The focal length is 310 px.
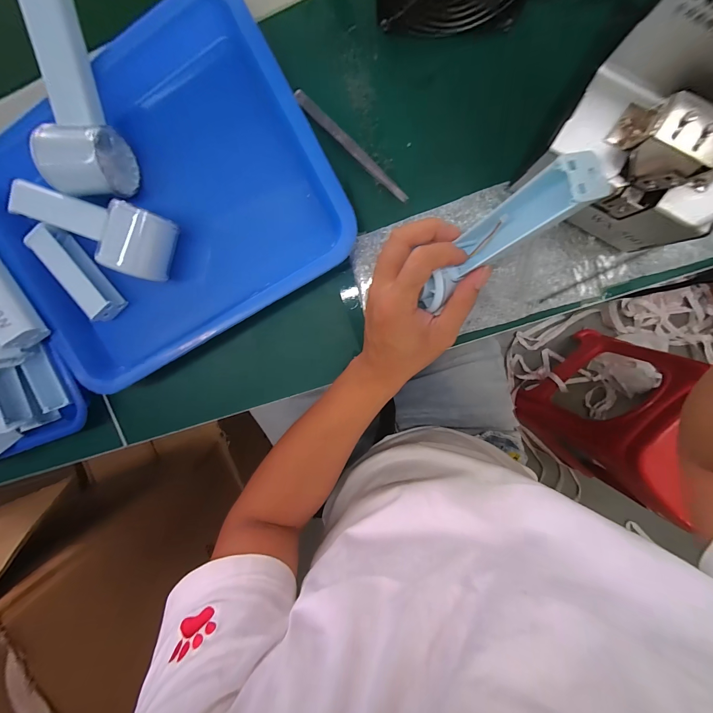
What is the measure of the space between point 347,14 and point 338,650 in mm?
499

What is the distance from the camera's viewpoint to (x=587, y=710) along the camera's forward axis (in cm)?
14.4

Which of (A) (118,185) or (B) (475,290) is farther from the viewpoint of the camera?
(A) (118,185)

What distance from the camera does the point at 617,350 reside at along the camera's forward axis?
0.818 metres

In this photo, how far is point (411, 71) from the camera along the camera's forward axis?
0.282 metres

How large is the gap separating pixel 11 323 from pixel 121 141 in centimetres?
20.0

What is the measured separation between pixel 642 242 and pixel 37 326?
1.800 ft

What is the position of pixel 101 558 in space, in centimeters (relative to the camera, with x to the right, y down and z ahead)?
(-31.9, 25.3, 38.6)

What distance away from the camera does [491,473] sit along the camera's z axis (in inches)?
12.29

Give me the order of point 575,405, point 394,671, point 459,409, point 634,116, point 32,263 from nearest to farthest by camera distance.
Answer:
point 394,671, point 634,116, point 32,263, point 459,409, point 575,405

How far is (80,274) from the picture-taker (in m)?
0.311

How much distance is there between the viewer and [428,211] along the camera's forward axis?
0.294 metres

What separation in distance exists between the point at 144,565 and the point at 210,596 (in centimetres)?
28.2

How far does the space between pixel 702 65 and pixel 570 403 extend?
1.021m

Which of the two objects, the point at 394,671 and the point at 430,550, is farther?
the point at 430,550

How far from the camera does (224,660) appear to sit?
0.205m

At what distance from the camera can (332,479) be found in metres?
0.327

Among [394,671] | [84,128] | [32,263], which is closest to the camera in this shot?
[394,671]

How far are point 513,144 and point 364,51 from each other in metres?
0.162

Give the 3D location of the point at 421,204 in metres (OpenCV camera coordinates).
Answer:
(0.062, -0.145, 0.294)

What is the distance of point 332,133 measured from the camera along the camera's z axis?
0.289m

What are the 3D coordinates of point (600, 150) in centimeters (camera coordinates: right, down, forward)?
(16.4, -13.9, 20.7)

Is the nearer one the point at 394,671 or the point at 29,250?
the point at 394,671
